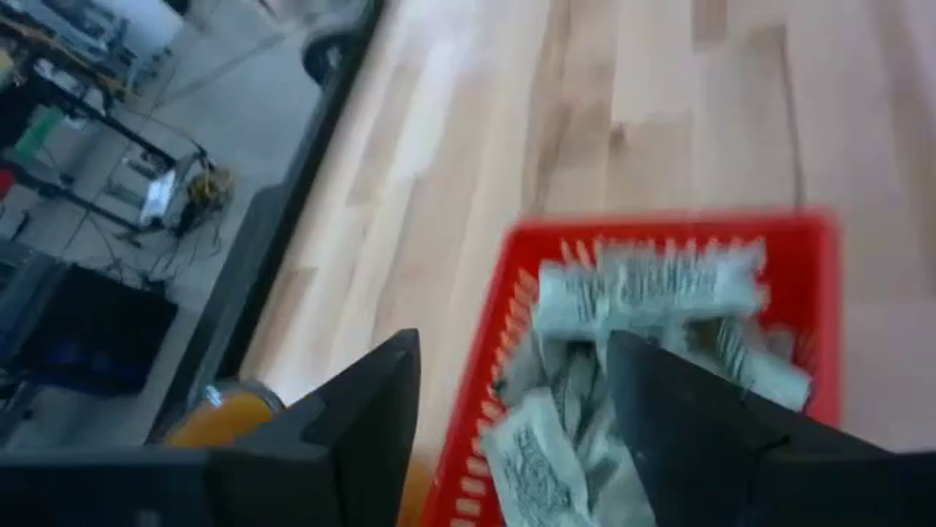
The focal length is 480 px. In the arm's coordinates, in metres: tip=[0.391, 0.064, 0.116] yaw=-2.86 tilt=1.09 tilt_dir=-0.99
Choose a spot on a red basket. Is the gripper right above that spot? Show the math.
Red basket: at (800, 234)
Where the gripper would land: (591, 420)
Gap right in the picture ≈ 0.073 m
Gap up in the picture ≈ 0.041 m
Picture right, in the arm's axes = (cos(yaw), sin(yaw)) = (cos(-2.86), sin(-2.86)) = (-0.961, -0.278)
Picture up, in the arm's axes = (-sin(yaw), cos(yaw)) = (0.278, -0.961)
Move = gap right × picture right + gap up × picture up = 0.073 × (-0.961, -0.278) + 0.041 × (0.278, -0.961) = (-0.059, -0.060) m
Goal = tip + move = (0.391, 0.064) + (-0.059, -0.060) = (0.332, 0.004) m
Distance to move = √((-0.059)² + (-0.060)²) = 0.084 m
Lined up (within 0.02 m)? 0.084 ≥ 0.02, so no
